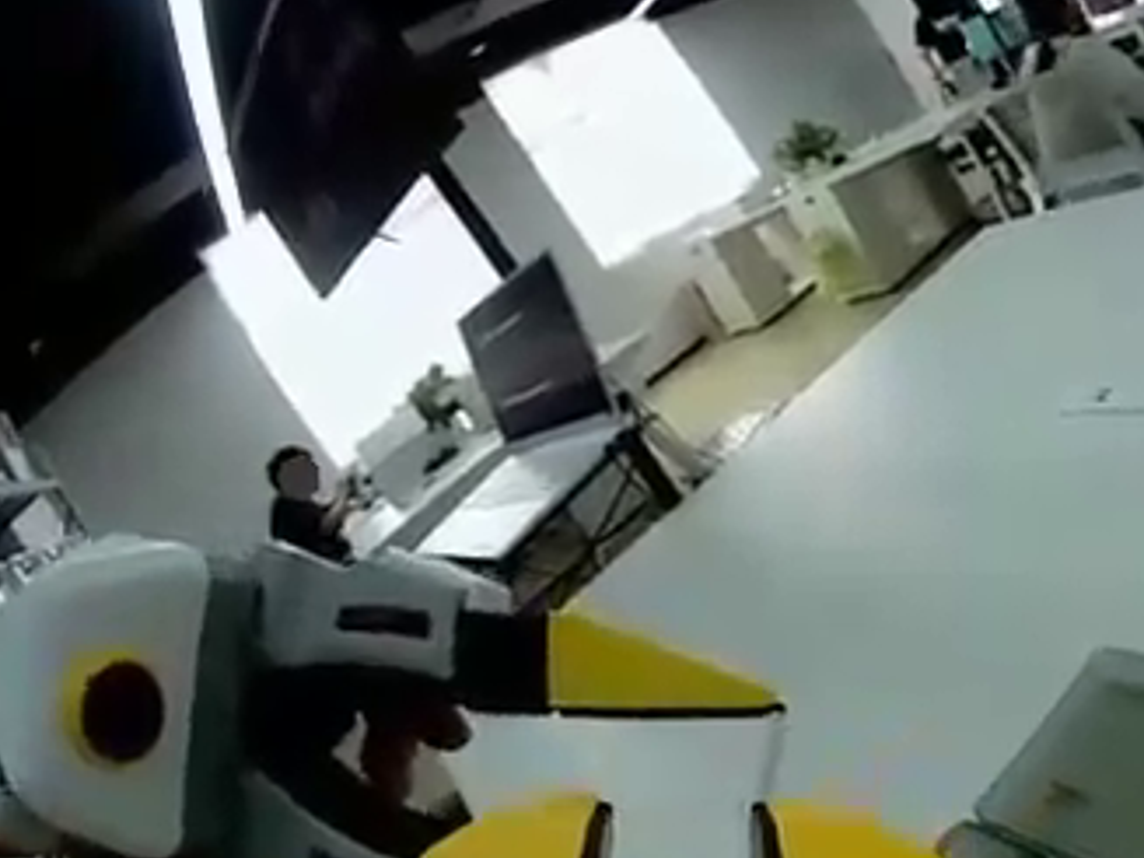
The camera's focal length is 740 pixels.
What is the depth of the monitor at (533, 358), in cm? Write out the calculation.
Actual size ≈ 21.7 cm
Edges: (503, 285), (560, 424)
Apparent size = √((560 − 503)² + (424 − 285)²) = 150 px
Depth = focal length × actual size ÷ apparent size = 740 × 21.7 ÷ 150 = 107.1 cm
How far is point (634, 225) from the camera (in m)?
4.782
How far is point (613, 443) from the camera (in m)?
0.924
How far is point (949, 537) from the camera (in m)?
0.531
